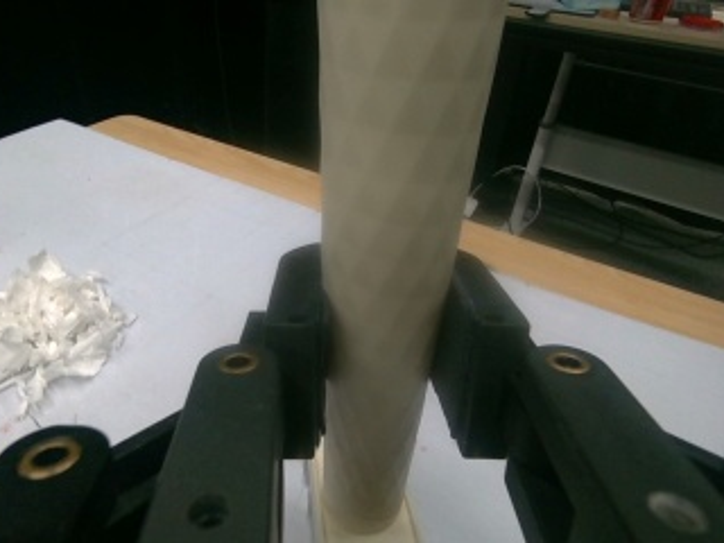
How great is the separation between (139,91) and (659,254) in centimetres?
175.3

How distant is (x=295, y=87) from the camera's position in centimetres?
152.0

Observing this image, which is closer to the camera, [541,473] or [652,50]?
[541,473]

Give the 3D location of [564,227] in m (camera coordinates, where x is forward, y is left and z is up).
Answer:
(1.793, -0.720, 0.158)

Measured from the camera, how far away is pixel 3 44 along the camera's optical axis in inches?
41.07

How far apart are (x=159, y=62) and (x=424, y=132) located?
1593mm

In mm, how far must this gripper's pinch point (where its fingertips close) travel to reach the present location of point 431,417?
200

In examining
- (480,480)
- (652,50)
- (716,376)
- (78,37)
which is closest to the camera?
(480,480)

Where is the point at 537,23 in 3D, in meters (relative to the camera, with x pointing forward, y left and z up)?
(0.985, -0.345, 0.490)

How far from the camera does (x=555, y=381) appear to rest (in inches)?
2.71

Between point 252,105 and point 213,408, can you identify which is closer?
point 213,408

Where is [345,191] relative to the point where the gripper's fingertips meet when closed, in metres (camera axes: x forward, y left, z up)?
(-0.039, 0.005, 0.019)

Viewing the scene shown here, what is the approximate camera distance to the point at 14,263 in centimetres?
37.4

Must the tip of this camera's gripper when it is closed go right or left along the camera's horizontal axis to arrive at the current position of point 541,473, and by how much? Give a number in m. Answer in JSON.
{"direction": "right", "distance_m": 0.023}

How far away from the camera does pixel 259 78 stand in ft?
4.760

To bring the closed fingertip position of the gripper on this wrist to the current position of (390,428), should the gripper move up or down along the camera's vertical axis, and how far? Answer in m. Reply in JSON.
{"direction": "down", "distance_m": 0.027}

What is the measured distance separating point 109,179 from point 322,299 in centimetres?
48.8

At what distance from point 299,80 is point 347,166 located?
1.567 m

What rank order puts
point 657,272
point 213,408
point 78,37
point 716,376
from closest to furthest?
1. point 213,408
2. point 716,376
3. point 78,37
4. point 657,272

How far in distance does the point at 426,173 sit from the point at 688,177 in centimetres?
166.4

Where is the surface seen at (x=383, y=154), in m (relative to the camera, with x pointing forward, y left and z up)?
(0.068, -0.003, 0.016)

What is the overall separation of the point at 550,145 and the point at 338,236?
1667 millimetres

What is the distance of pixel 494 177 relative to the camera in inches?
70.44

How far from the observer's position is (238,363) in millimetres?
72

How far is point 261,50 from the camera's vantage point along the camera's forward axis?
1.400m

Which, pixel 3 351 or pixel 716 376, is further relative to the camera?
pixel 716 376

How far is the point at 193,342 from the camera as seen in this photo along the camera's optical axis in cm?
32.4
